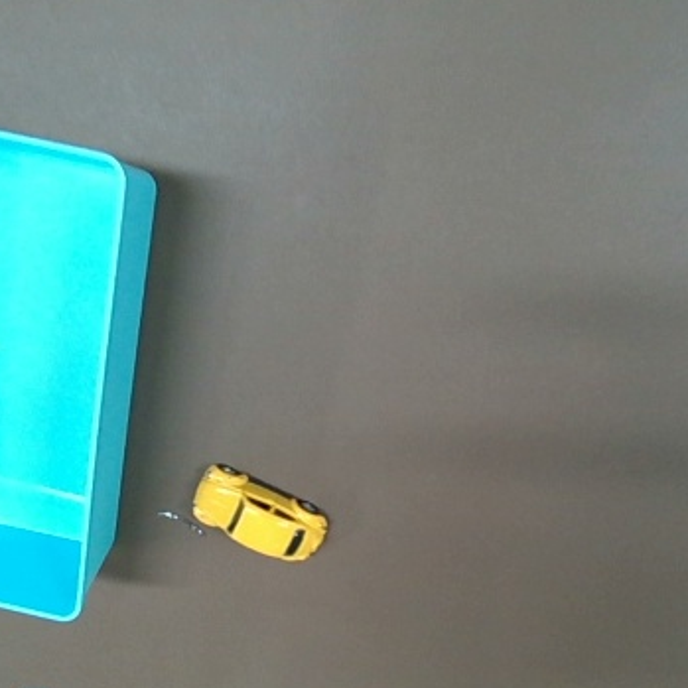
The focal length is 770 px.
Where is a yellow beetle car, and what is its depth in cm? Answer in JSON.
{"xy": [267, 519], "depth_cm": 58.9}
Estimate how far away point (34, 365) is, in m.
0.596
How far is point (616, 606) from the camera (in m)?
0.631
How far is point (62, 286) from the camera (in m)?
0.574
